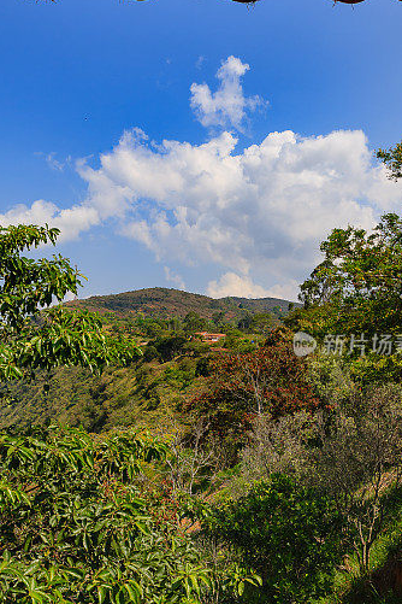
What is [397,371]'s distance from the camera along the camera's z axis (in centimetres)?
929

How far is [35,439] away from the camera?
127 inches

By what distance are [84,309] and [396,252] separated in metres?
6.44

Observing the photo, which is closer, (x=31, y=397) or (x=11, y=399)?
(x=11, y=399)

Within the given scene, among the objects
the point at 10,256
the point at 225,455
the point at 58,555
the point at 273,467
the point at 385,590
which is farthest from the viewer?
the point at 225,455

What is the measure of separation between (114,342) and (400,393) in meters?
10.3

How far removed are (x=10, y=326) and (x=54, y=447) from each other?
1.01m

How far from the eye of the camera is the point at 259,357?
719 inches

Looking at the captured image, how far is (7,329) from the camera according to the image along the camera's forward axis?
144 inches

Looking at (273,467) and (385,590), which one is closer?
(385,590)

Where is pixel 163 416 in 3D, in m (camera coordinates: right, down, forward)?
(-1.86, 5.61, 24.50)

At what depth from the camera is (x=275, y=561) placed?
7207 mm

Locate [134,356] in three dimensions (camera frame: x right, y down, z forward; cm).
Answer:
(-53, 43, 397)

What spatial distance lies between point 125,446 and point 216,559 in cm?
548

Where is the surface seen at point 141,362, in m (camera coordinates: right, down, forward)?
(-4.75, 4.86, 40.11)

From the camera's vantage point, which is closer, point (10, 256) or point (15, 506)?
point (15, 506)

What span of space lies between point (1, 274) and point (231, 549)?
5.87 meters

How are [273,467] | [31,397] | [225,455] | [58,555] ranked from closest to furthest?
[58,555], [273,467], [225,455], [31,397]

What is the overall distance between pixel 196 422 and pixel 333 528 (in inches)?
372

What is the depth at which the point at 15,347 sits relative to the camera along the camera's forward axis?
3308mm

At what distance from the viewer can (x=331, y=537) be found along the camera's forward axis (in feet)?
25.5

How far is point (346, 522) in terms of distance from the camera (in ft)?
26.3

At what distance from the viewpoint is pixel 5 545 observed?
3540 millimetres
